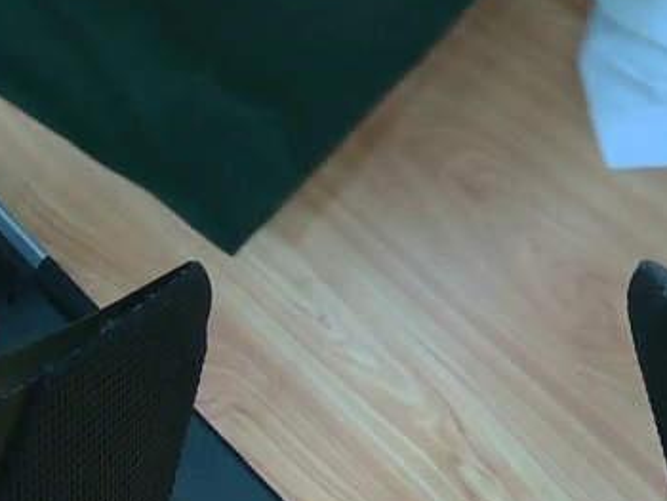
Distance of the spot at <77, 183> from the lens?
[1] 413 millimeters
[2] 261 millimeters
[3] 165 millimeters
[4] 104 millimeters
Answer:
[1] 413 millimeters
Distance of the spot at <159, 343> from the lens?
[1] 251 millimeters
[2] 127 millimeters
Answer:
[2] 127 millimeters
Distance of the spot at <603, 439> from the lens?
[1] 296 millimeters
[2] 156 millimeters
[3] 82 millimeters
Answer:
[1] 296 millimeters
Distance of the spot at <267, 440> from the lens?
[1] 88 millimeters
[2] 180 millimeters
[3] 367 millimeters
Answer:
[3] 367 millimeters
Distance of the spot at <513, 275> from the lens?
[1] 310 millimeters
[2] 497 millimeters
Answer:
[1] 310 millimeters
Distance of the spot at <580, 160> from the lens?
[1] 295 millimeters
[2] 596 millimeters
Answer:
[1] 295 millimeters
For this image, determine the depth of the spot at <477, 109>.
[1] 313 millimeters
[2] 144 millimeters
Answer:
[1] 313 millimeters
